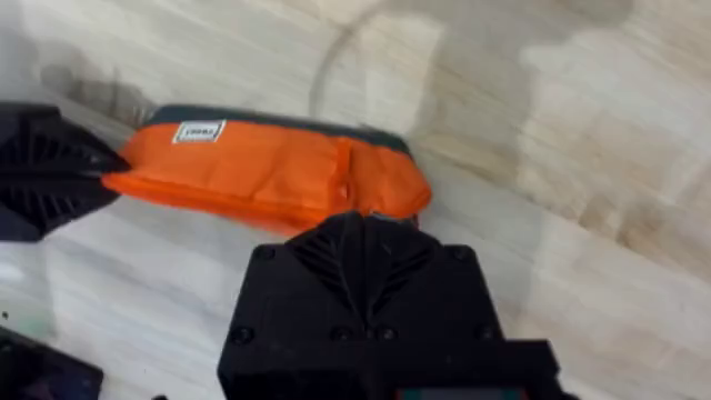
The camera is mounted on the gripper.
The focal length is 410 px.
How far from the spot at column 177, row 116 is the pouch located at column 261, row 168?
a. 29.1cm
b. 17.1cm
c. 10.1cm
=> c
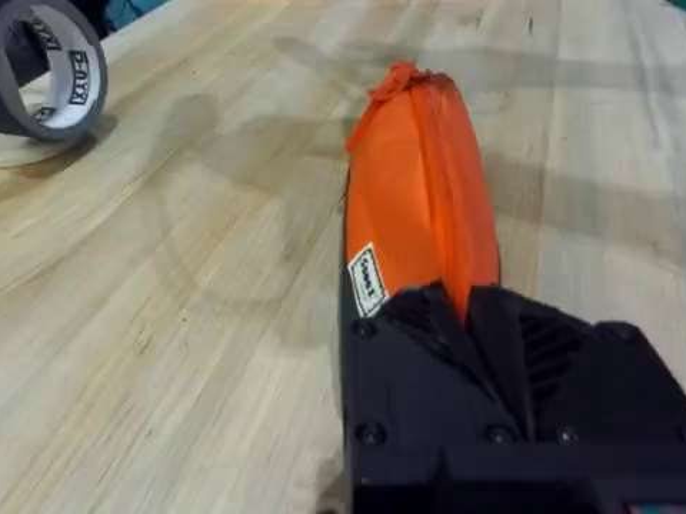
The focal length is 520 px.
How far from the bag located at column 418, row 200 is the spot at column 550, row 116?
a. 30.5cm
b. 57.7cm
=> a
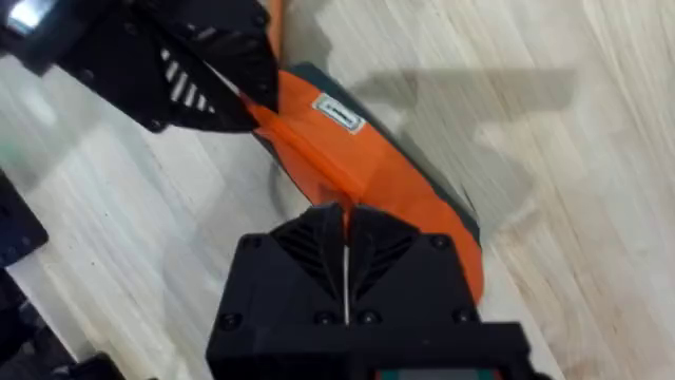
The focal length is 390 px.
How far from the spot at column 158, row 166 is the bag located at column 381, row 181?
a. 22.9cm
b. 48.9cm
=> a
